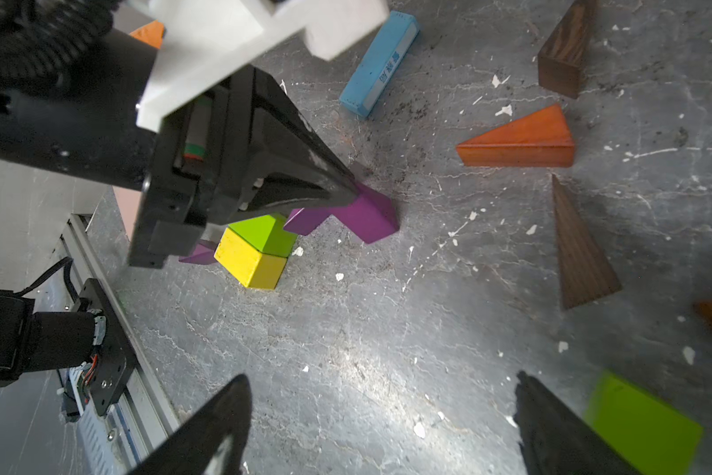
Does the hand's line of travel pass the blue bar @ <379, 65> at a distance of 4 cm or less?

no

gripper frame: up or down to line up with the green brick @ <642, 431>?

down

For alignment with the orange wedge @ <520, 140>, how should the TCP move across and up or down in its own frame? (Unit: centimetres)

right: 7.2 cm, then up: 4.9 cm

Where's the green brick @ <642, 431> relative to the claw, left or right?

right

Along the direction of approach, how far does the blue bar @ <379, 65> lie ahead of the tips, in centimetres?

~21.9 cm

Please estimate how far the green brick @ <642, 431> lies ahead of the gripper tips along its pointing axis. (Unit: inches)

~0.4 in

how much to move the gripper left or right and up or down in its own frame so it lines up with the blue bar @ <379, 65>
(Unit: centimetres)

left: 1.0 cm, then up: 8.3 cm

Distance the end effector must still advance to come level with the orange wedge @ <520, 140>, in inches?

~4.2 in

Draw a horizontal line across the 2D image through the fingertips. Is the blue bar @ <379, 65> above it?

yes

